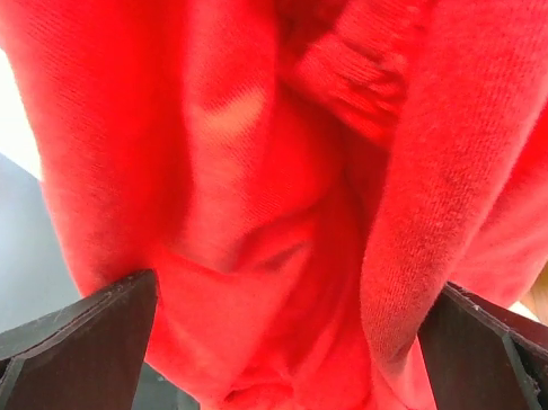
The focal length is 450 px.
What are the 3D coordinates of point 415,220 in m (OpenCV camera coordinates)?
(0.031, 0.003, 0.096)

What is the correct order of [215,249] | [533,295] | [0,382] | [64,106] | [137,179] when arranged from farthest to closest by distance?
[533,295], [215,249], [137,179], [64,106], [0,382]

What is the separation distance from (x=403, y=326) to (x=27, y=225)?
533mm

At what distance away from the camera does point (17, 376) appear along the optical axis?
0.073 m

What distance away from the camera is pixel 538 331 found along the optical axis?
3.43 inches

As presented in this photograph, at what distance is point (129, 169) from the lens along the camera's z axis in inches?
4.51

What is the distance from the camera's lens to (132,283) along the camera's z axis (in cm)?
13.0

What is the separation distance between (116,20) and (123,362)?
0.282 ft

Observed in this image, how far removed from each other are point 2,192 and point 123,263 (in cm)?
54.3

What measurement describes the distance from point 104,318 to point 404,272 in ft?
0.240

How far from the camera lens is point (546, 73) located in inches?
3.09

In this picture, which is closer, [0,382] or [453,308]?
[0,382]

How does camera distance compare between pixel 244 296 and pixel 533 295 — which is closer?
pixel 244 296

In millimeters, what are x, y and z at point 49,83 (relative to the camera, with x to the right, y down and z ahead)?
(-47, -25, 95)

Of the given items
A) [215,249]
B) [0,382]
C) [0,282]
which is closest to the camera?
[0,382]

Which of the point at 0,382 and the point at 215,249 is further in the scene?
the point at 215,249

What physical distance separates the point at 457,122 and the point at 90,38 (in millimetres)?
75

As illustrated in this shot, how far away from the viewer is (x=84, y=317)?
0.100 meters

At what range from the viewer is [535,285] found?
34.7 cm

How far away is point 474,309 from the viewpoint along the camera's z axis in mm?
101

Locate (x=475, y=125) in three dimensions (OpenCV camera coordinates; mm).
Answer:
(38, -15, 83)

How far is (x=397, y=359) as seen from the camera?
12.3 centimetres

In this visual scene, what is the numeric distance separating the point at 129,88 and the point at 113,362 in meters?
0.069
